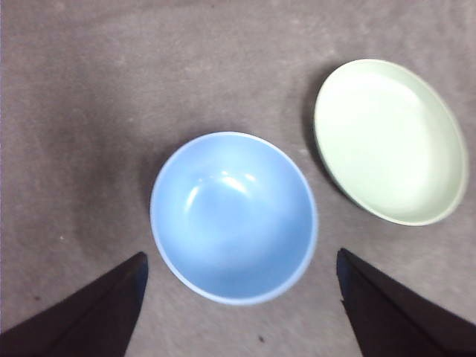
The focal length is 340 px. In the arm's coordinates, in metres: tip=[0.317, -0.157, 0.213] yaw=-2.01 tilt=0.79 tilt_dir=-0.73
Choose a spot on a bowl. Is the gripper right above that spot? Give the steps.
Bowl: at (233, 217)
Where the gripper would land: (195, 289)
Error right in the image ≈ 0.038 m
Error up in the image ≈ 0.068 m
Image right, in the arm's axes = (cos(yaw), sin(yaw)) = (cos(-2.01), sin(-2.01)) = (-0.425, -0.905)
Image up, in the arm's axes = (-sin(yaw), cos(yaw)) = (0.905, -0.425)
Move = error right × image right + error up × image up = 0.038 × (-0.425, -0.905) + 0.068 × (0.905, -0.425) = (0.045, -0.063) m
Goal = tip + move = (0.317, -0.157) + (0.045, -0.063) = (0.362, -0.220) m
Length of the move = √(0.045² + (-0.063)²) = 0.077 m
Lined up (within 0.02 m)? 0.077 ≥ 0.02, so no
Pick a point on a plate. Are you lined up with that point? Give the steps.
Plate: at (390, 142)
Where the gripper would land: (195, 289)
Error right in the image ≈ 0.233 m
Error up in the image ≈ 0.176 m
Image right, in the arm's axes = (cos(yaw), sin(yaw)) = (cos(-2.01), sin(-2.01)) = (-0.425, -0.905)
Image up, in the arm's axes = (-sin(yaw), cos(yaw)) = (0.905, -0.425)
Move = error right × image right + error up × image up = 0.233 × (-0.425, -0.905) + 0.176 × (0.905, -0.425) = (0.060, -0.286) m
Goal = tip + move = (0.317, -0.157) + (0.060, -0.286) = (0.377, -0.443) m
Length of the move = √(0.060² + (-0.286)²) = 0.292 m
Lined up (within 0.02 m)? 0.292 ≥ 0.02, so no
